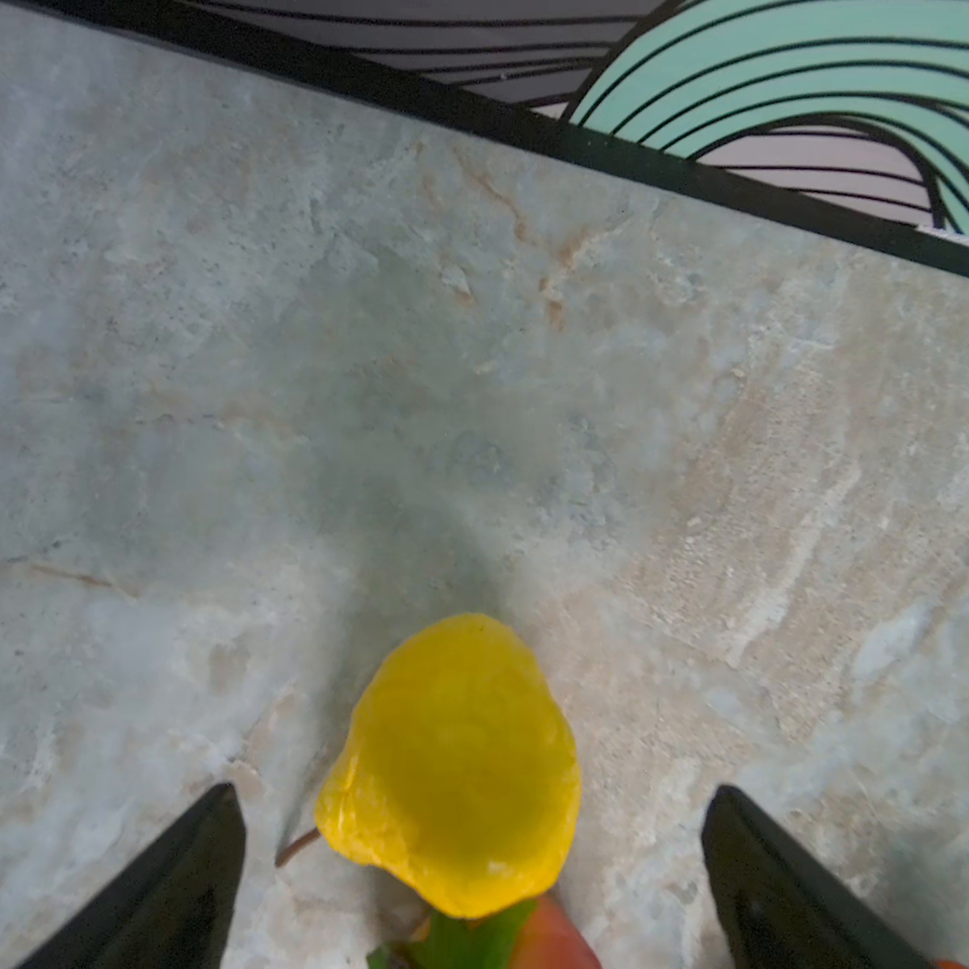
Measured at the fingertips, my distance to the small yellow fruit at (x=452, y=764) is 1.1 centimeters.
